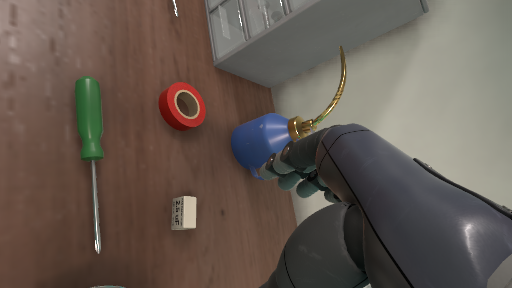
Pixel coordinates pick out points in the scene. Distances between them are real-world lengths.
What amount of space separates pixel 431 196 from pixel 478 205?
0.010 m

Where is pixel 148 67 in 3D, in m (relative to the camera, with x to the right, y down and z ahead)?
(-0.138, -0.098, 0.358)

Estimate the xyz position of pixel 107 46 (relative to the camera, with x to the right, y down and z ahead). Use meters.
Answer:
(-0.171, -0.112, 0.321)

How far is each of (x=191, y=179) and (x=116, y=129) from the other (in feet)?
0.362

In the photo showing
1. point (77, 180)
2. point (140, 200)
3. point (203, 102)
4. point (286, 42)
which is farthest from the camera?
point (286, 42)

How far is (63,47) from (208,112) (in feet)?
0.635

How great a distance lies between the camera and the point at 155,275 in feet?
0.963

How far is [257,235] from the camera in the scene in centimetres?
43.5

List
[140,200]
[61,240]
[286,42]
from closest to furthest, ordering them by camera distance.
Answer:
[61,240] < [140,200] < [286,42]

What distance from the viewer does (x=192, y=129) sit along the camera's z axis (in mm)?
389

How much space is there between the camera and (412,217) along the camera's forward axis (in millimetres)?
74

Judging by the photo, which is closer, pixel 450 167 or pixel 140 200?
pixel 140 200

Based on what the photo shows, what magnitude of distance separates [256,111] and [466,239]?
1.550 feet

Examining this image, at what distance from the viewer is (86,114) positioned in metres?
0.263

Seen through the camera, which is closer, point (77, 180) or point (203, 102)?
point (77, 180)

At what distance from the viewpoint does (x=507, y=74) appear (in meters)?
0.370

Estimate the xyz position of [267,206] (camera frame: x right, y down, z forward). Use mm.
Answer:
(20, 107, 475)

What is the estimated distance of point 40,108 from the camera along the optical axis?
0.252 meters

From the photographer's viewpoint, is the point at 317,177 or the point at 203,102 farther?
the point at 203,102

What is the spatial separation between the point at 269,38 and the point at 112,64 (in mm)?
215

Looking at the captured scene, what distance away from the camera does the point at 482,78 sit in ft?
1.265

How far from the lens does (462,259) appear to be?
0.062 m

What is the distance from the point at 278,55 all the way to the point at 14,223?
1.289 ft
